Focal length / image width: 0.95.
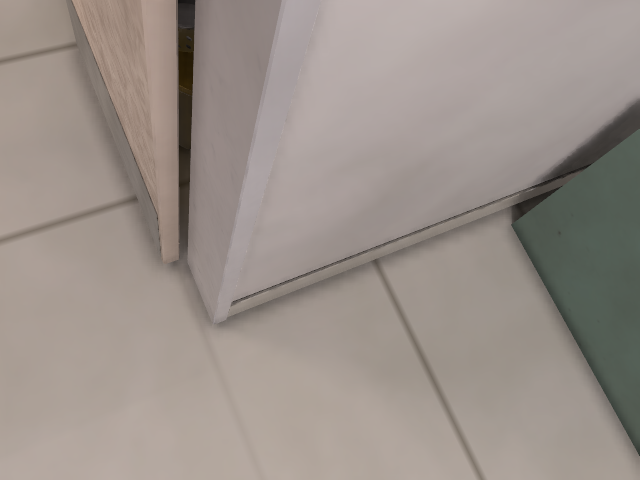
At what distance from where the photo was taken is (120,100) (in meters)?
0.96

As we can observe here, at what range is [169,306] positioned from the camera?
1222mm

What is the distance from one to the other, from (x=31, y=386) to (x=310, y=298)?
0.55 meters

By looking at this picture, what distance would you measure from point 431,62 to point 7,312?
951 millimetres

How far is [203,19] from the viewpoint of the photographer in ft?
1.83

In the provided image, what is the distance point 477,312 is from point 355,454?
41.3cm

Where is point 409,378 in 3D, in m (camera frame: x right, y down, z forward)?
(0.186, 0.288, 1.274)

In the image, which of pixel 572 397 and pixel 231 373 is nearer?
pixel 231 373

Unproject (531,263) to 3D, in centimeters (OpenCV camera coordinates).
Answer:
(49.4, 5.5, 143.2)

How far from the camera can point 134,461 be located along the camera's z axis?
1112mm

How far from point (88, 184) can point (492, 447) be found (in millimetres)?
996

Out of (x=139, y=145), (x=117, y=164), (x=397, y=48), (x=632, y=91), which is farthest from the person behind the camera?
(x=117, y=164)

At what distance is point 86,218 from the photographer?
49.19 inches

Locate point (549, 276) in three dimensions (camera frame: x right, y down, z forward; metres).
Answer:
(0.521, 0.083, 1.392)

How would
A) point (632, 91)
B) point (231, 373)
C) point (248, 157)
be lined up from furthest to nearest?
point (231, 373) → point (632, 91) → point (248, 157)

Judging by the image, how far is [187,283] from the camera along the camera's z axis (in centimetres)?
124.6

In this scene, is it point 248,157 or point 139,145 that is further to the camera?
point 139,145

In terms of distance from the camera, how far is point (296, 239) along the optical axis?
0.95 metres

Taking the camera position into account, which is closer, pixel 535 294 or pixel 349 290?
pixel 349 290

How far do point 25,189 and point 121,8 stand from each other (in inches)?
28.21

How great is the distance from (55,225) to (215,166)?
2.161ft

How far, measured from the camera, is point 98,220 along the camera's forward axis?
4.111 feet

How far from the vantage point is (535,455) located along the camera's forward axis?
1.27 m
